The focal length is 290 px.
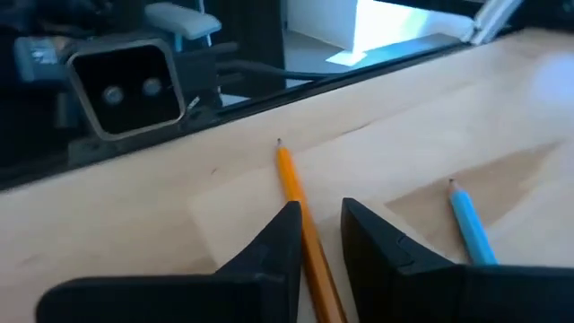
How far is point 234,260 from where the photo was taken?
2.53 inches

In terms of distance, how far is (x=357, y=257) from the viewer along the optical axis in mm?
82

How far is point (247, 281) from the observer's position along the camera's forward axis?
3.6 cm

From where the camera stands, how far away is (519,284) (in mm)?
35

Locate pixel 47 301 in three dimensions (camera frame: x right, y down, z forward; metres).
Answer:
(-0.031, 0.018, 0.037)

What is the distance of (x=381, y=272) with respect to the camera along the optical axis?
0.065m

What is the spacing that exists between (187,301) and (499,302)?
1.54 inches

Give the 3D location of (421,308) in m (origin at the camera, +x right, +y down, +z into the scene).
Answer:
(0.022, 0.025, 0.050)

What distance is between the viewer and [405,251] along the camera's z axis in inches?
2.61

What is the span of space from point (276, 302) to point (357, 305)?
0.046 meters

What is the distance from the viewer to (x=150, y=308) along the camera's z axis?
0.122 ft

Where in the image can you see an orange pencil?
[291, 175]

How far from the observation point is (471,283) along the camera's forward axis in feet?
0.121

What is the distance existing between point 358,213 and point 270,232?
0.030m

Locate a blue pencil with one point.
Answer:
(467, 224)
